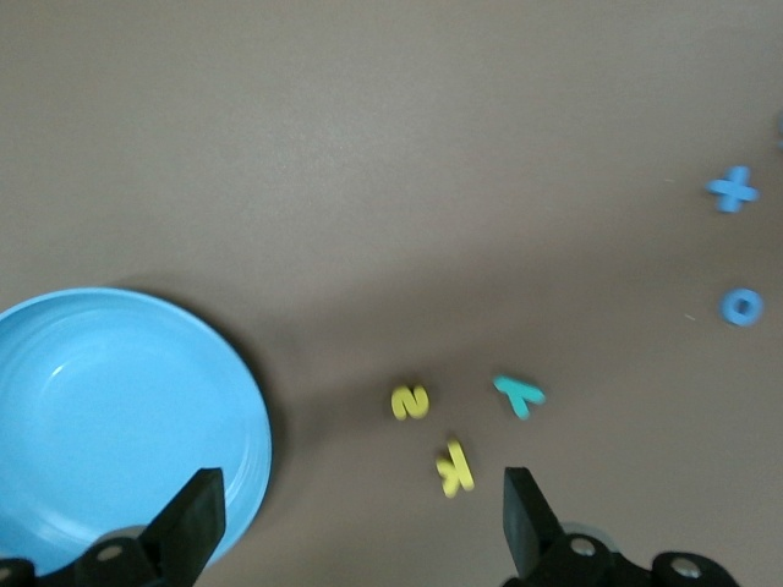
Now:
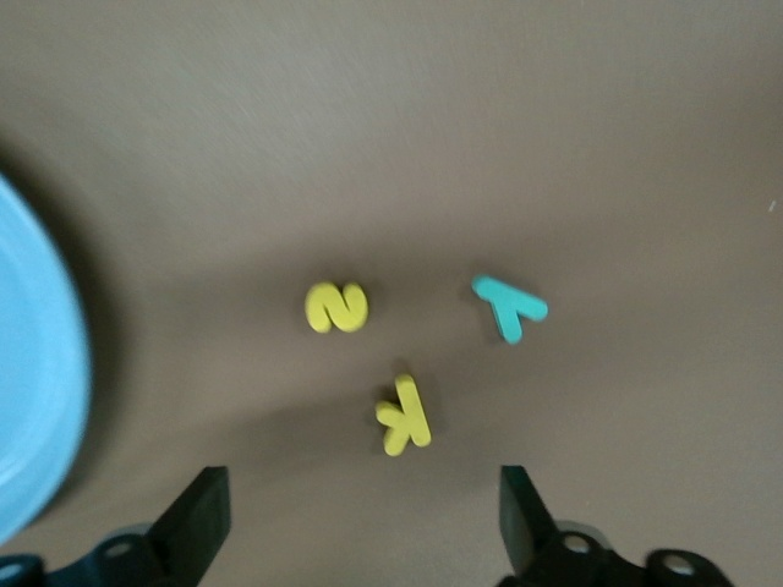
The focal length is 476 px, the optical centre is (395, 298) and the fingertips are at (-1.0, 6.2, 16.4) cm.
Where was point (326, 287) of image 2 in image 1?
[403, 390]
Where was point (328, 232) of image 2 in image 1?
[402, 356]
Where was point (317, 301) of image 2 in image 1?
[398, 399]
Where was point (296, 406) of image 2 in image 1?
[387, 466]
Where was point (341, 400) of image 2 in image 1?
[415, 461]
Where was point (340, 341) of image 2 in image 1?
[413, 424]
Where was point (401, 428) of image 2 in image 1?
[454, 478]
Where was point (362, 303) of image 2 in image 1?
[425, 399]
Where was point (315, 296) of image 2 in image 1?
[396, 396]
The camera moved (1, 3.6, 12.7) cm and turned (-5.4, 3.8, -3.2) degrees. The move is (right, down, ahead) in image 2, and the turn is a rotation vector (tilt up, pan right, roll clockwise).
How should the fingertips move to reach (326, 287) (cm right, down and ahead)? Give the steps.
Match in image 1: (403, 390)
Lens distortion: small
Without the rotation = (403, 390) rotated by (5.4, -3.8, 3.2) degrees = (368, 344)
Parallax in y = 344 − 287 = 57 px
Pixels from centre = 344 − 298 = 46 px
Depth = (focal length × move down − pixels from centre × move ahead) ÷ parallax = (476 × 3.6 − 46 × 12.7) ÷ 57 = (1713.6 − 584.2) ÷ 57 = 1129.4 ÷ 57 = 19.8 cm
Right of the camera = (x − centre x) × depth ÷ focal length = (326 − 395) × 19.8 ÷ 476 = -2.9 cm
Down from the camera = (y − centre y) × depth ÷ focal length = (287 − 298) × 19.8 ÷ 476 = -0.5 cm
Offset = (right, down, depth) − fingertips = (-2.9, -0.5, 19.8) − (-1.0, 6.2, 16.4) = (-1.9, -6.7, 3.4) cm
Between the fingers? no
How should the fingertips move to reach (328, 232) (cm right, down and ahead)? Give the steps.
Match in image 1: (402, 356)
Lens distortion: small
Without the rotation = (402, 356) rotated by (5.4, -3.8, 3.2) degrees = (368, 310)
Parallax in y = 310 − 232 = 78 px
Pixels from centre = 310 − 298 = 12 px
Depth = (focal length × move down − pixels from centre × move ahead) ÷ parallax = (476 × 3.6 − 12 × 12.7) ÷ 78 = (1713.6 − 152.4) ÷ 78 = 1561.2 ÷ 78 = 20.0 cm
Right of the camera = (x − centre x) × depth ÷ focal length = (328 − 395) × 20.0 ÷ 476 = -2.8 cm
Down from the camera = (y − centre y) × depth ÷ focal length = (232 − 298) × 20.0 ÷ 476 = -2.8 cm
Offset = (right, down, depth) − fingertips = (-2.8, -2.8, 20.0) − (-1.0, 6.2, 16.4) = (-1.8, -9.0, 3.6) cm
Between the fingers? no
